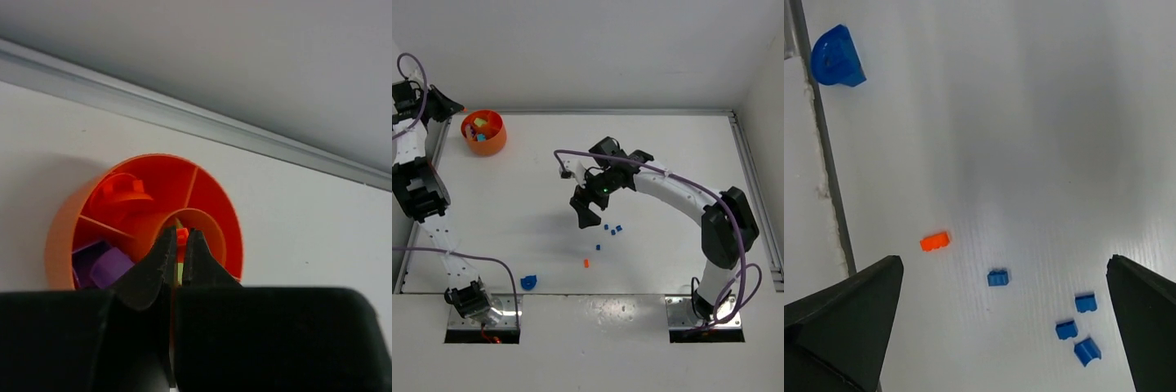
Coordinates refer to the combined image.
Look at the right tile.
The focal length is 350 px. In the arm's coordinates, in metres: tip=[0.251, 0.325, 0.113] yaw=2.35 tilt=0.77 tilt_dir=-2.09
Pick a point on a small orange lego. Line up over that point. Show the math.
Small orange lego: at (934, 241)
Going straight down, the gripper lands at: (1048, 221)
Offset right in the image ≈ -0.097 m
Offset up in the image ≈ -0.020 m
Image right, in the arm's axes = (cos(yaw), sin(yaw)) = (cos(2.35), sin(2.35)) = (-0.703, 0.711)
Image up, in the arm's axes = (-sin(yaw), cos(yaw)) = (-0.711, -0.703)
Move = offset right · image right + offset up · image up = -0.097 · (-0.703, 0.711) + (-0.020) · (-0.711, -0.703) = (0.082, -0.055) m
Goal = tip + move = (0.251, 0.325) + (0.082, -0.055) = (0.333, 0.270) m
Distance to move = √(0.082² + (-0.055)²) = 0.099 m
Lined up already (within 0.02 m)? 0.099 ≥ 0.02, so no
